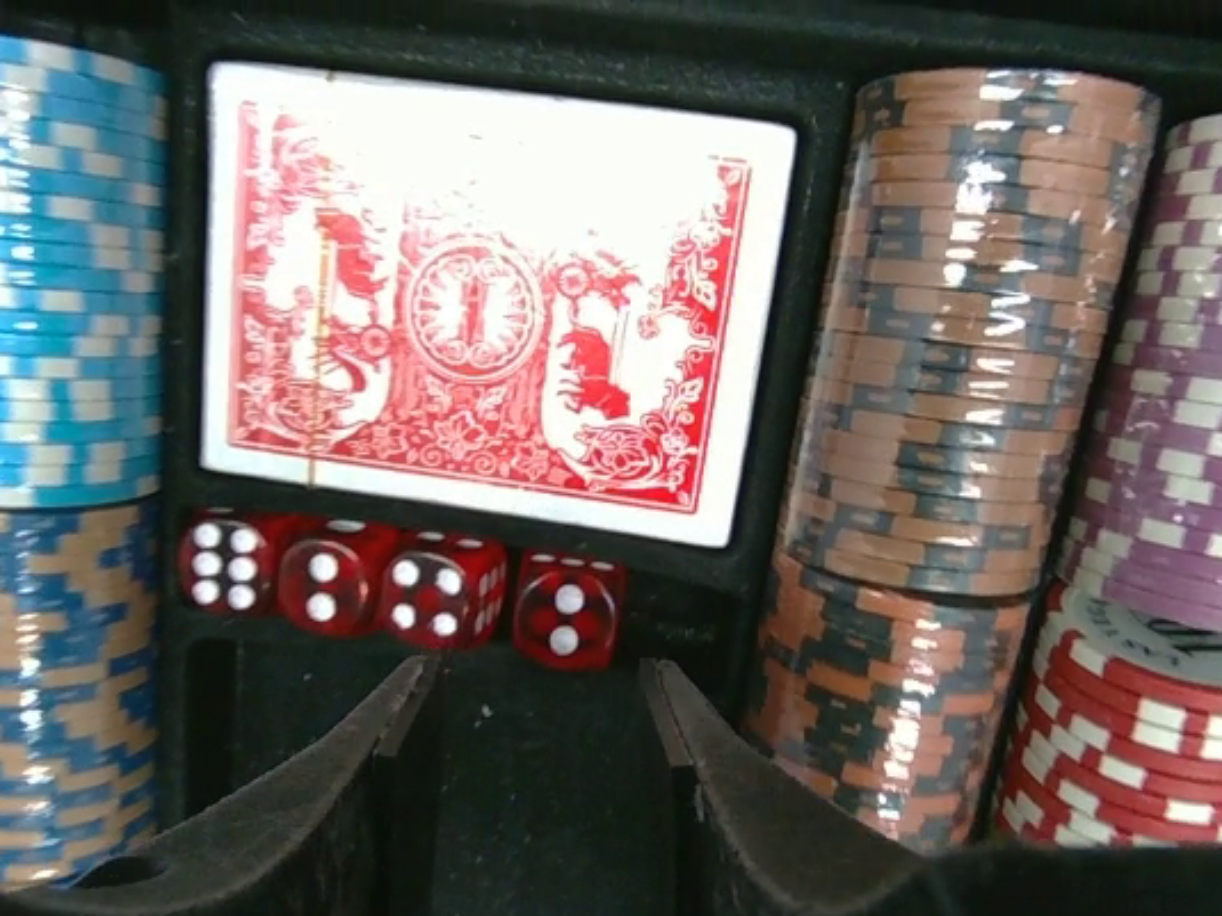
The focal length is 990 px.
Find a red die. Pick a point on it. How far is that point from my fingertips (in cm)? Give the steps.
Where the fingertips would meet: at (546, 679), depth ≈ 14.9 cm
Red die: at (572, 588), depth ≈ 16.5 cm
Ahead = object depth - fingertip depth = 16.5 - 14.9 = 1.6 cm
Right of the fingertips ≈ 0.4 cm
Down from the fingertips ≈ -1.3 cm
Total distance = √(ahead² + right² + down²) = √(1.6² + 0.4² + (-1.3)²) = 2.1 cm
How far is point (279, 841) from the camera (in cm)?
8.0
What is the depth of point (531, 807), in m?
0.199
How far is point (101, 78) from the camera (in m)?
0.141
